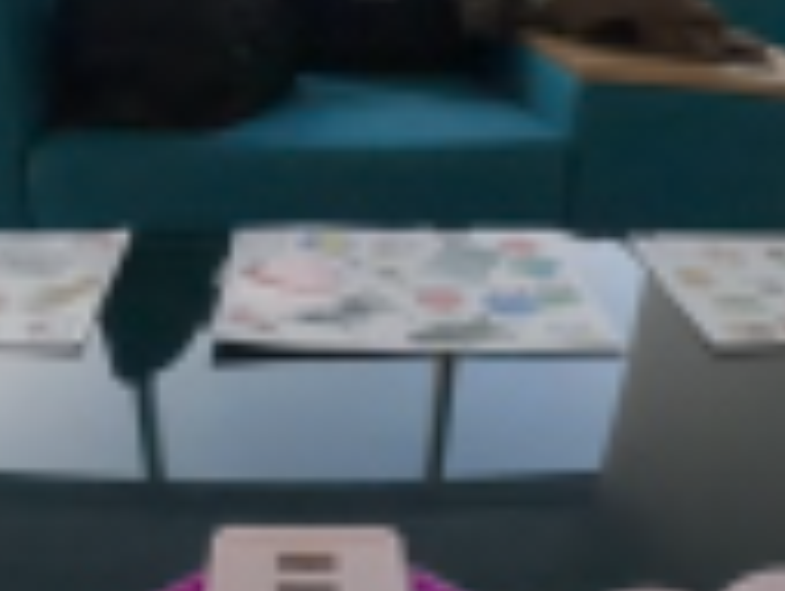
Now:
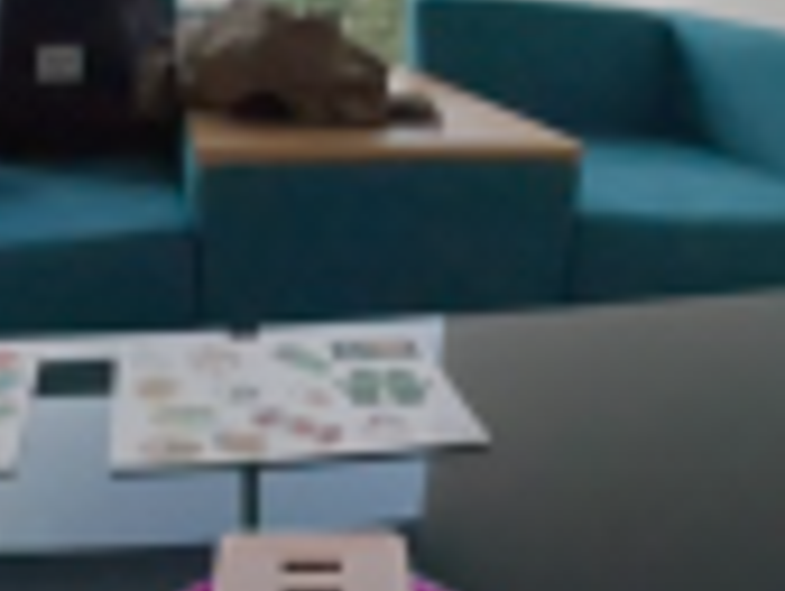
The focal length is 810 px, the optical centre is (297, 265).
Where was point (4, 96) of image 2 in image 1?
[316, 6]
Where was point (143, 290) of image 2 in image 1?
[514, 203]
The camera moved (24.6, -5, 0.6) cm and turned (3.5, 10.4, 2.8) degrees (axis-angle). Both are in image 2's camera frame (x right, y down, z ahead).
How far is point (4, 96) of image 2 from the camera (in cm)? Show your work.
Same point in image 1: (316, 6)
Lens distortion: too large to triangulate
Estimated depth ≈ 119.1 cm
